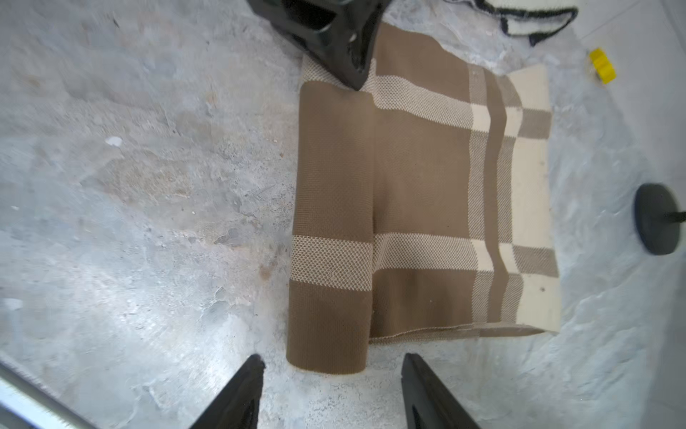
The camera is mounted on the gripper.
(1) How far left or right of the fingertips is the brown checked cloth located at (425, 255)? A rough figure will do. Say it as you would aloud.
Solution: Right by four inches
(2) Determine the axial distance between the fingertips and the brown checked cloth. A rough figure will do. Say it as you would aloud.
Solution: Five inches
